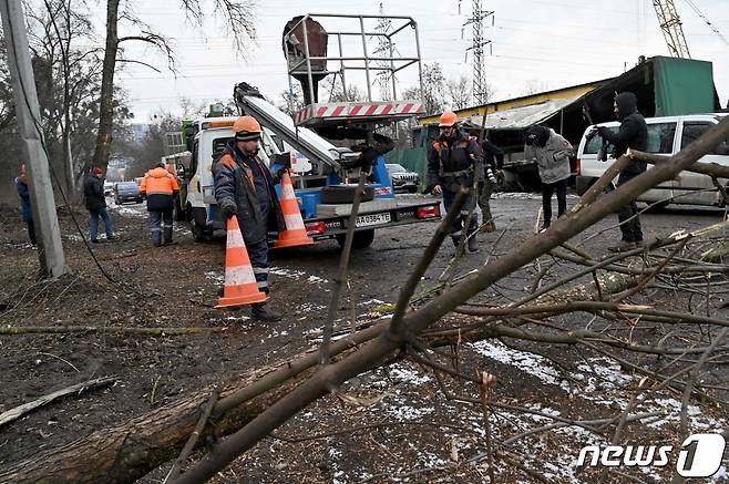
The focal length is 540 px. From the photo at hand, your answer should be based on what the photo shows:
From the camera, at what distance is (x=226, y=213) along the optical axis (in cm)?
492

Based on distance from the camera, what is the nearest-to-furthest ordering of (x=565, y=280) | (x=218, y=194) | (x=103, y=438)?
(x=565, y=280) < (x=103, y=438) < (x=218, y=194)

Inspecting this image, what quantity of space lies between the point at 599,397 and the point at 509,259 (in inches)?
94.0

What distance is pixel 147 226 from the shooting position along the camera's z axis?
1627 cm

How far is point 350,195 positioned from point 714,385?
17.3 feet

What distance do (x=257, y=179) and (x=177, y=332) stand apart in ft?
5.27

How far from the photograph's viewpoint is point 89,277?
258 inches

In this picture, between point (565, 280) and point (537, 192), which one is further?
point (537, 192)

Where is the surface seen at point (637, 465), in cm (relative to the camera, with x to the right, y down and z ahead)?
(115, 94, 228)

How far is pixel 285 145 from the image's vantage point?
30.8 feet

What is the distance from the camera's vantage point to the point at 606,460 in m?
1.93

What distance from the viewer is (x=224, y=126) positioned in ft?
30.9

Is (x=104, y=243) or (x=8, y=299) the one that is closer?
(x=8, y=299)

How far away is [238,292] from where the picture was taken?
4926 millimetres

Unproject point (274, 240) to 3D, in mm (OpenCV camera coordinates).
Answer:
(-1111, -14, 6664)

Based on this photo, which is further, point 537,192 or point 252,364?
point 537,192

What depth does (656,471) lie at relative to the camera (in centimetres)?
229

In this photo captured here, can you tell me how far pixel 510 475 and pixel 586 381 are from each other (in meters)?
1.01

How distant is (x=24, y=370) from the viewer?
12.7ft

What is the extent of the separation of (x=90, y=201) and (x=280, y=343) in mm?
8975

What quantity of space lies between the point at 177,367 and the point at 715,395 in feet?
11.2

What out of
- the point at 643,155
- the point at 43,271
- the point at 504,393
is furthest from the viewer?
the point at 43,271

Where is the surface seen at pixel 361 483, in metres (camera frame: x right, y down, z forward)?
(-0.01, 1.00, 2.24)
